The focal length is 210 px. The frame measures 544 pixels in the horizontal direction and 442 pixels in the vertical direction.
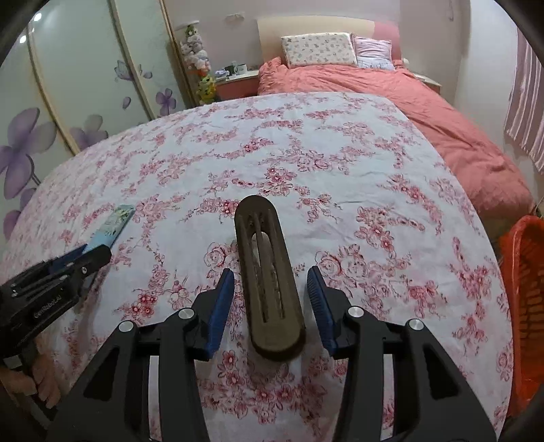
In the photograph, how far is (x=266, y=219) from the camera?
14.0 centimetres

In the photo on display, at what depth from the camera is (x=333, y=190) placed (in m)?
0.17

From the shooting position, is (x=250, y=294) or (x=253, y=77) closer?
(x=250, y=294)

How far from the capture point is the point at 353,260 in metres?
0.13

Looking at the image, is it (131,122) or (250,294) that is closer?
(250,294)

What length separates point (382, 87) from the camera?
106.3 cm

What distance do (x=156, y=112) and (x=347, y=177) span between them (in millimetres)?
1758

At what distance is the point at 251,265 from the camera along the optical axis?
0.408 feet

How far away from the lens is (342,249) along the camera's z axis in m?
0.14

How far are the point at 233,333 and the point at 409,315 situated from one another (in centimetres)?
11.0

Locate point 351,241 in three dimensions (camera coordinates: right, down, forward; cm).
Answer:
(5.6, 1.4, 14.0)

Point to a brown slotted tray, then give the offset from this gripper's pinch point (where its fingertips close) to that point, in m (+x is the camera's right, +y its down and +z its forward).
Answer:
(269, 282), offset (-0.003, -0.002, -0.014)

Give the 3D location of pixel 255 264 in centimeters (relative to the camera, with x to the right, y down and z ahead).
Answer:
(-1.0, 2.7, 12.8)

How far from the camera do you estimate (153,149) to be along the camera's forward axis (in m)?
0.28

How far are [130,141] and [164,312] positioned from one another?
0.37m

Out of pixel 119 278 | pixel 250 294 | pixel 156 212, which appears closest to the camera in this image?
pixel 250 294

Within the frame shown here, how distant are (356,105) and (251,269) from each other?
1.015 feet

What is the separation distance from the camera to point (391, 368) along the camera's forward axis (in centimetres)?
8.6
